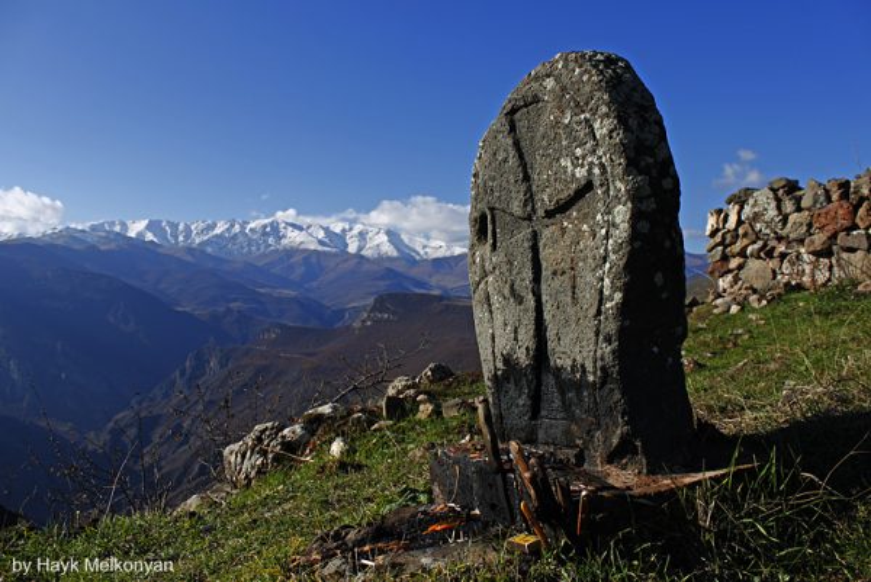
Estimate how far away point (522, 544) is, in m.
3.625
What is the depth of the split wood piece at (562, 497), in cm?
352.3
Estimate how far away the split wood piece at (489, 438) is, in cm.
352.3
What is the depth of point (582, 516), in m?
3.536
